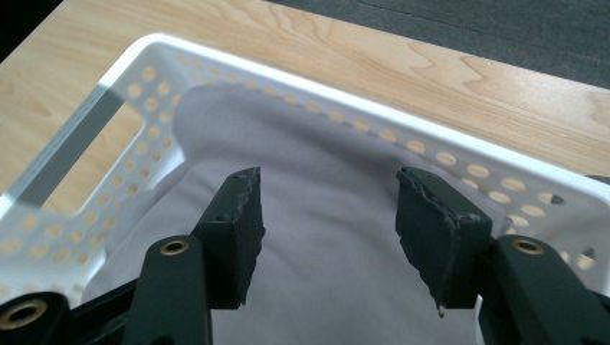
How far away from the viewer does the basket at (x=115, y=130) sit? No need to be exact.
roughly 27 centimeters
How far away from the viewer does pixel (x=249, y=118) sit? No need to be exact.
roughly 19 centimeters
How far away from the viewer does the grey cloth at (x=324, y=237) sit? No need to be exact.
roughly 19 centimeters
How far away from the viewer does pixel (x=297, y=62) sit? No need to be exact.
roughly 26 centimeters
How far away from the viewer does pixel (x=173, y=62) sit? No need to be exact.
roughly 21 centimeters
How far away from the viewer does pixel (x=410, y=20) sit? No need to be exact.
roughly 106 centimeters
